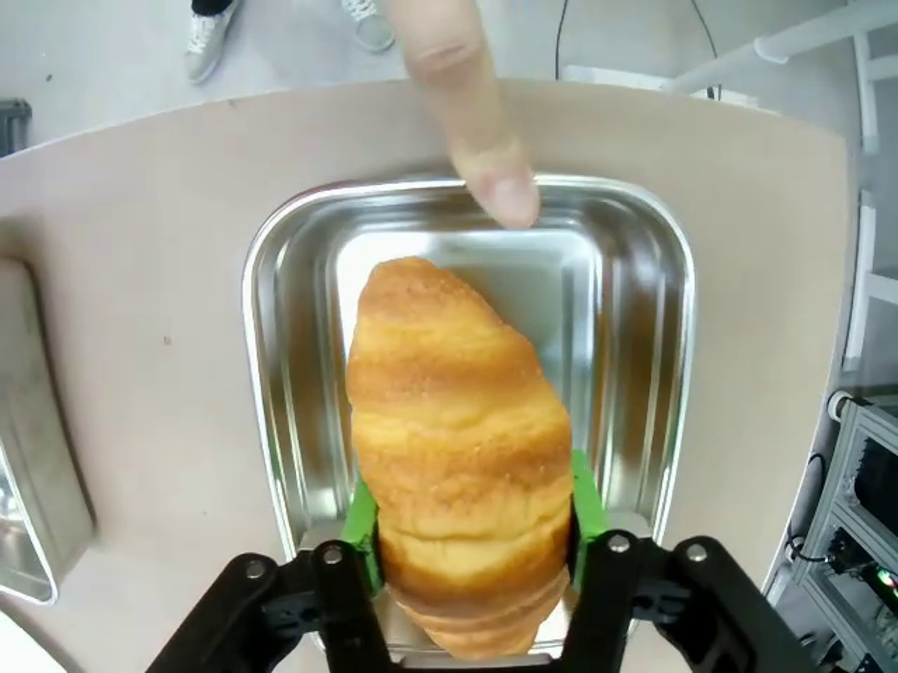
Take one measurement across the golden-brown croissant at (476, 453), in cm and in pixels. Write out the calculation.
Real span ≈ 5.1 cm
Edges: (359, 465), (572, 445)
Apparent span = √((572 - 359)² + (465 - 445)²) = 214 px
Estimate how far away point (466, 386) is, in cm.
11.1
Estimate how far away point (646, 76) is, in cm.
91.5
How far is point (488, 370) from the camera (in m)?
0.11
